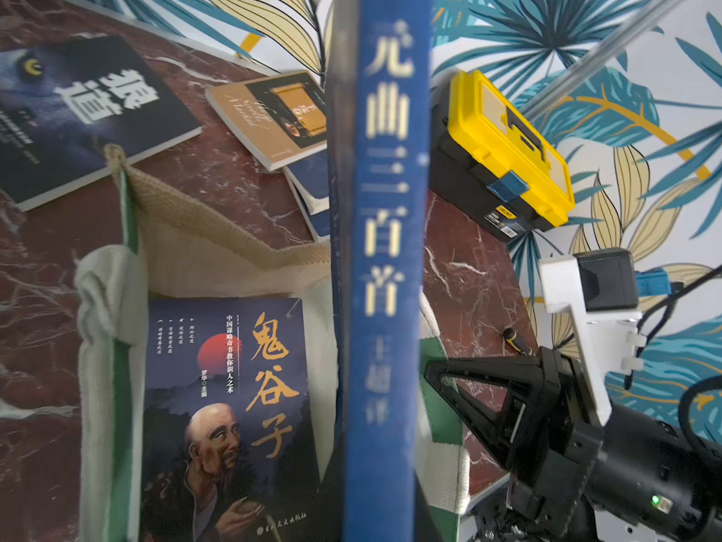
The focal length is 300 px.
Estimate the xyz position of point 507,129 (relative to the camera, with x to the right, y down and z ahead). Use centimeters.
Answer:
(28.7, -25.7, 58.0)

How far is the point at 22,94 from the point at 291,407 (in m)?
0.42

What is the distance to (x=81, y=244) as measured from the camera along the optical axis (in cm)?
32.7

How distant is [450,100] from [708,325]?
0.62 meters

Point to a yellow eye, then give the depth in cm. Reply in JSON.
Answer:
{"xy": [31, 67], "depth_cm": 34.1}

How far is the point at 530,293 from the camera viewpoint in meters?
0.81

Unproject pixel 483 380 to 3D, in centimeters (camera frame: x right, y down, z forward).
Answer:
(8.6, 7.1, 21.0)

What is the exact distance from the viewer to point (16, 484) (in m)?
0.25

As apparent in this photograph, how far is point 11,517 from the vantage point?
248mm

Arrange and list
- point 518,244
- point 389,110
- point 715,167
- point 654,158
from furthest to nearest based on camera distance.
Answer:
1. point 518,244
2. point 654,158
3. point 715,167
4. point 389,110

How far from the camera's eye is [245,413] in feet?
0.93

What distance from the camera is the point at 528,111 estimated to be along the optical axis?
2.600ft

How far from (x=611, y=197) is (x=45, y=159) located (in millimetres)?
947

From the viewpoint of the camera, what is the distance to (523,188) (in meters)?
0.61

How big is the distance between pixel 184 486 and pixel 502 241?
842mm

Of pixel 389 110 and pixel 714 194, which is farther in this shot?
pixel 714 194

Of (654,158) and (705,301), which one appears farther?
(654,158)

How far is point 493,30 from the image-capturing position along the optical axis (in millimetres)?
589
